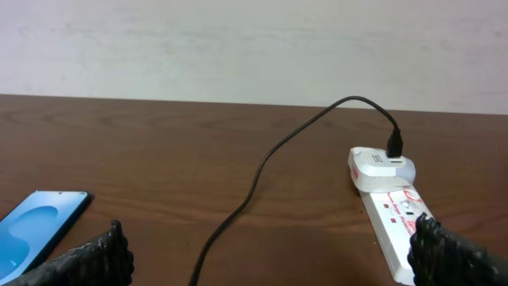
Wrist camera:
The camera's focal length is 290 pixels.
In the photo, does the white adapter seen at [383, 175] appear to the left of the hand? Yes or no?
No.
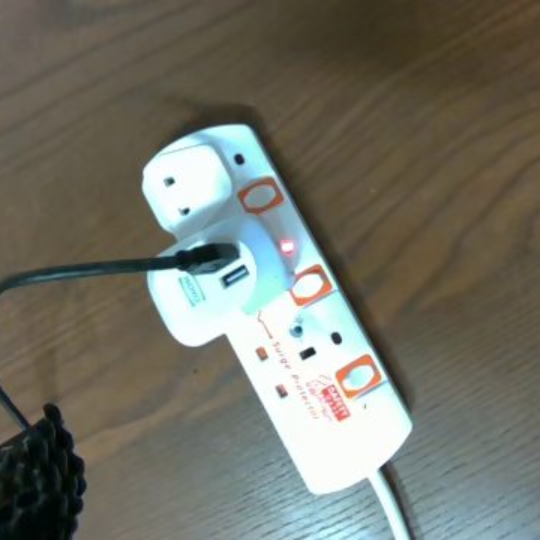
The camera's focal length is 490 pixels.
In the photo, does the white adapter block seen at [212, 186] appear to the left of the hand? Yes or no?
Yes.
